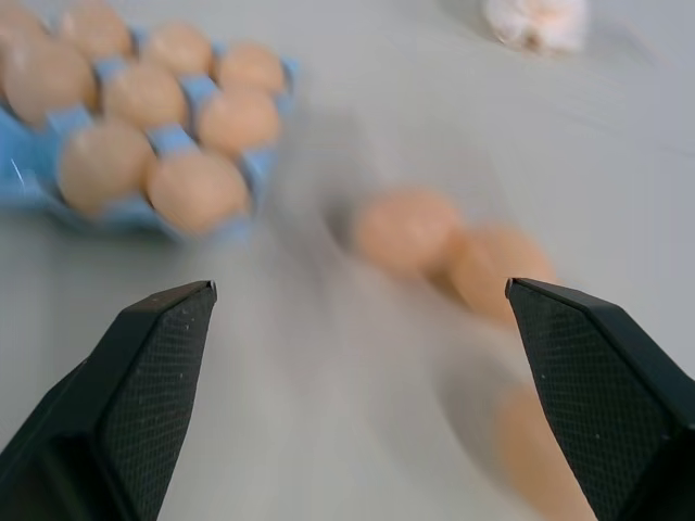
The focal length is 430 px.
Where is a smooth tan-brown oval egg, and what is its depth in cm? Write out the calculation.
Position in the image: (197, 187)
Edge pixels: (157, 211), (236, 167)
Size in pixels = sqrt((236 - 157)^2 + (211 - 167)^2) = 90 px
Actual size ≈ 3.6 cm
Distance from the camera = focal length * actual size / size in pixels = 430 * 3.6 / 90 = 17.2 cm
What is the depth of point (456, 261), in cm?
16.3
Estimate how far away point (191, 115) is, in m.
0.20
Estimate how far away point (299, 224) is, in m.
0.19
